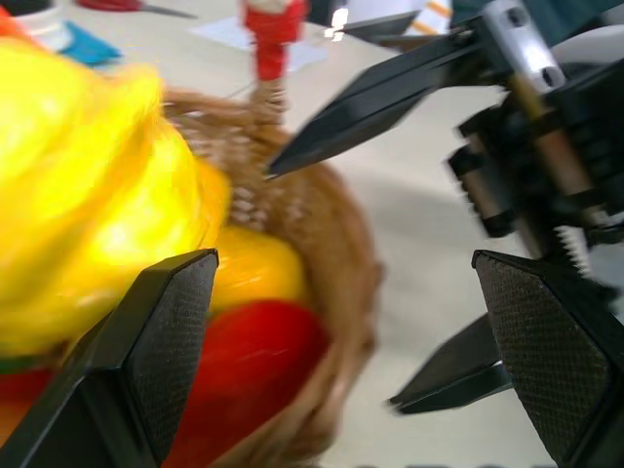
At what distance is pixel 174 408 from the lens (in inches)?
2.84

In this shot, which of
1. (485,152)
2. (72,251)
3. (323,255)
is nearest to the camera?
(72,251)

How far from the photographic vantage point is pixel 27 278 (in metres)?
0.08

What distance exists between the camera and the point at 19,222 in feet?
0.26

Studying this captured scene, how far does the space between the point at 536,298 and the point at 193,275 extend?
70 mm

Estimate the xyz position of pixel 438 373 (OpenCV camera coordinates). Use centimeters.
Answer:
(3.6, 3.9, 10.9)

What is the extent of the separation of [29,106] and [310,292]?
5.48 inches

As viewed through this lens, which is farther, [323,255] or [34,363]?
[323,255]

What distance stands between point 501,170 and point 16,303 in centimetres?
14.5

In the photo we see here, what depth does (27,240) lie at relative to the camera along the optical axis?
8.0 centimetres

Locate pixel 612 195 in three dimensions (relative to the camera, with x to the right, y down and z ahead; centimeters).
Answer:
(8.2, -1.1, 10.3)

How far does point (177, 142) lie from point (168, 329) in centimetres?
6.9

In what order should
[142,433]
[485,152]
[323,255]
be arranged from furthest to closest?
1. [323,255]
2. [485,152]
3. [142,433]

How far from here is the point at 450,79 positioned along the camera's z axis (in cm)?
12.4

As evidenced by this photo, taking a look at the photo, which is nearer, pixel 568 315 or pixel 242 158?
pixel 568 315

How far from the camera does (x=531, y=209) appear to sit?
0.13 m

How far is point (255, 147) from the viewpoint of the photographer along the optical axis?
0.667ft

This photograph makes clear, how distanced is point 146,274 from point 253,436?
44 millimetres

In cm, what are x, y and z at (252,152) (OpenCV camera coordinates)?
(-3.2, -4.5, 20.6)

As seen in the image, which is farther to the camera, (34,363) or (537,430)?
(34,363)

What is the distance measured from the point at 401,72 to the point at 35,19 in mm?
443

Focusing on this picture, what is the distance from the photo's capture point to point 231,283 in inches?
7.01

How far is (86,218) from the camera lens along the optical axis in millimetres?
89
